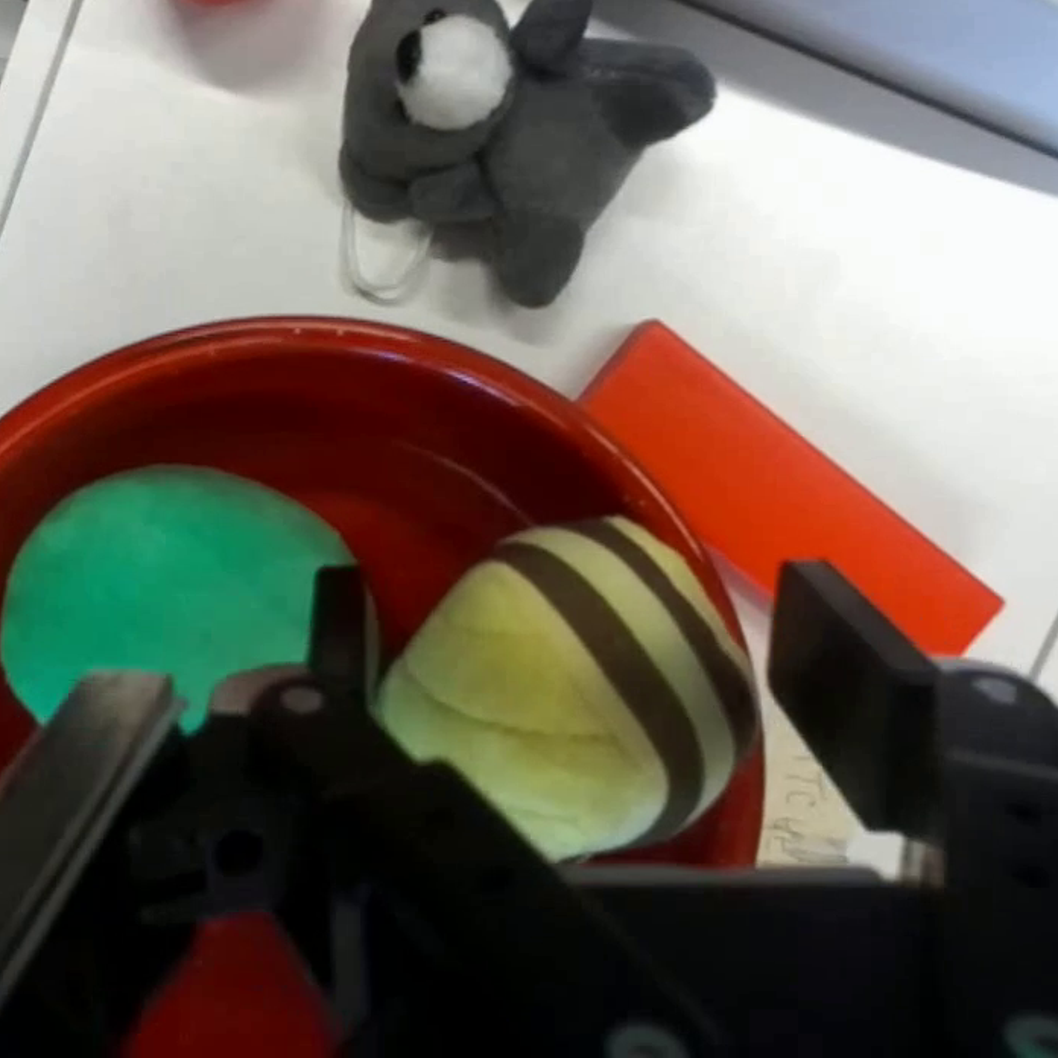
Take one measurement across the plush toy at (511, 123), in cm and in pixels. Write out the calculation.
Physical size ≈ 5.6 cm
Edges: (359, 27), (617, 191)
Size in the image = sqrt((617 - 359)^2 + (191 - 27)^2) = 306 px
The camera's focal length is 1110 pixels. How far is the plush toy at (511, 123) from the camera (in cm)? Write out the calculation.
Distance = focal length * physical size / size in the image = 1110 * 5.6 / 306 = 20.3 cm
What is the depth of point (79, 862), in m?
0.095
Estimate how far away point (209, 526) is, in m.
0.186
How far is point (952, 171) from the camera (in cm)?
23.0
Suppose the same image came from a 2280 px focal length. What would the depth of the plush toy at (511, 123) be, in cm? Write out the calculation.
Distance = focal length * physical size / size in the image = 2280 * 5.6 / 306 = 41.7 cm
